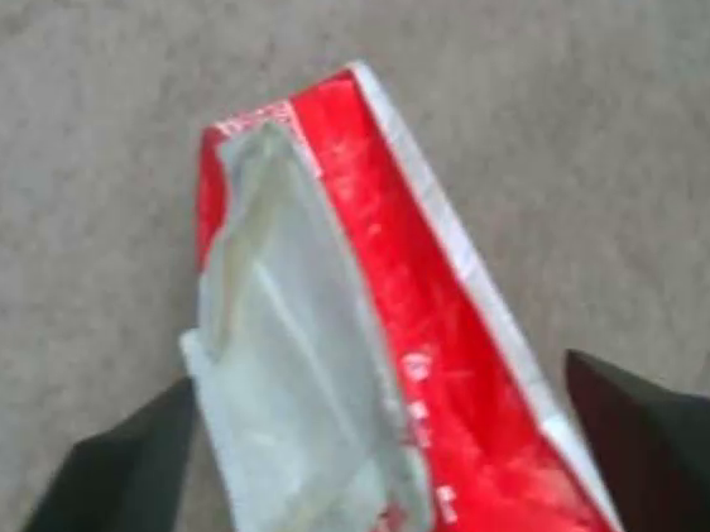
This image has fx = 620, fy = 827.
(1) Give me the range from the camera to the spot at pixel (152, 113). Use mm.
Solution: 232
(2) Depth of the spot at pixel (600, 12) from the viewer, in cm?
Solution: 24.5
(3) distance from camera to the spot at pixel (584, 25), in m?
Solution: 0.243
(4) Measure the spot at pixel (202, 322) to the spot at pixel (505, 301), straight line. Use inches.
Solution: 3.9
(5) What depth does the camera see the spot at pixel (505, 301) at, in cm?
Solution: 20.6
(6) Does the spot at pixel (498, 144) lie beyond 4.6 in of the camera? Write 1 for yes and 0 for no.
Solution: 1
